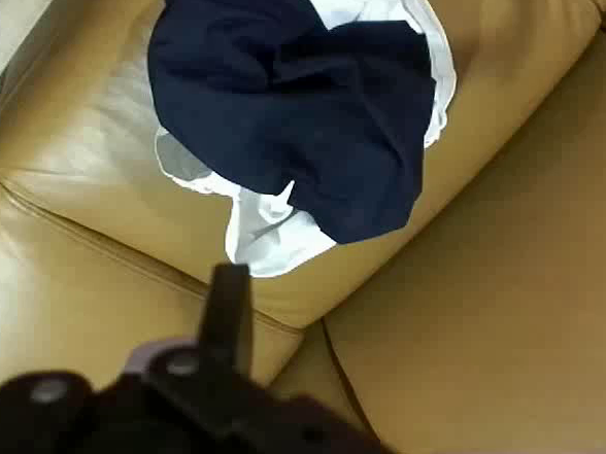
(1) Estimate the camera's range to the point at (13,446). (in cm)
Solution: 10 centimeters
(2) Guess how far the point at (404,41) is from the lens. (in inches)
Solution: 25 inches
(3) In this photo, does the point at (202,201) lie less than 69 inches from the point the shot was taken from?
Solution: Yes
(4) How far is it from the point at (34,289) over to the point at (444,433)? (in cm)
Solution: 52 centimeters
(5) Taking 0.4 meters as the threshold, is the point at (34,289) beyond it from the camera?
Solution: Yes
